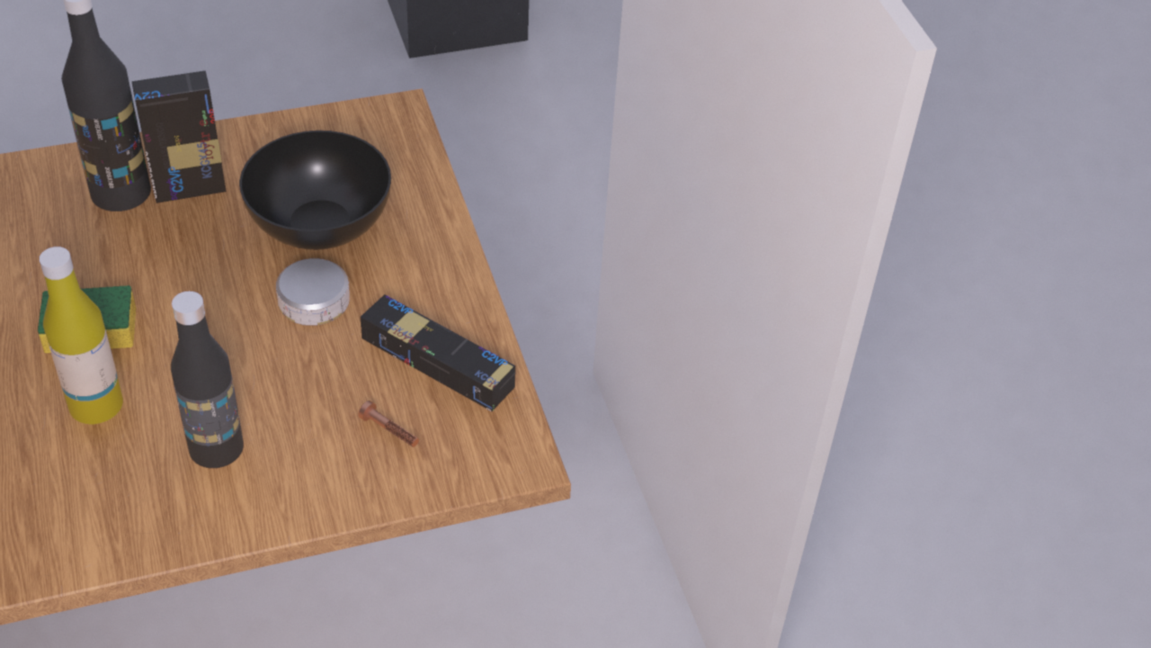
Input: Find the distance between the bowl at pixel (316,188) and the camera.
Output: 199 centimeters, roughly.
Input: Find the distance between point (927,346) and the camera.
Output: 282 centimeters, roughly.
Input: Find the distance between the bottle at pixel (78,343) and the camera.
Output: 163 centimeters, roughly.
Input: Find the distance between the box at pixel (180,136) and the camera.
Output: 191 centimeters, roughly.
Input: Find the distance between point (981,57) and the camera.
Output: 341 centimeters, roughly.
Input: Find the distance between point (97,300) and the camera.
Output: 180 centimeters, roughly.
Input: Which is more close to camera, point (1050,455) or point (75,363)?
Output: Should be point (75,363).
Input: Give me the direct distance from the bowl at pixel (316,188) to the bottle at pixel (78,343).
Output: Around 45 centimeters.
